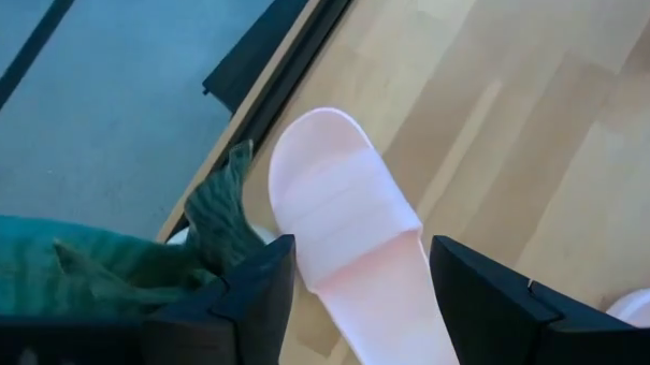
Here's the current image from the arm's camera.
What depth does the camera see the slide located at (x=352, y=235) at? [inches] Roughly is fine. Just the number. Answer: 9
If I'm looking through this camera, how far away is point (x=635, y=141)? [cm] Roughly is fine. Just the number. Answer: 29
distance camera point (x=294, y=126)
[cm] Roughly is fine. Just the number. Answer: 29
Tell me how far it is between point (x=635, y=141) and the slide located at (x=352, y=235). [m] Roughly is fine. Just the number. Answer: 0.26
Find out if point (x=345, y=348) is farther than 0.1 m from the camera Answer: Yes.
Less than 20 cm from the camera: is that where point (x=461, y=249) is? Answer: Yes.
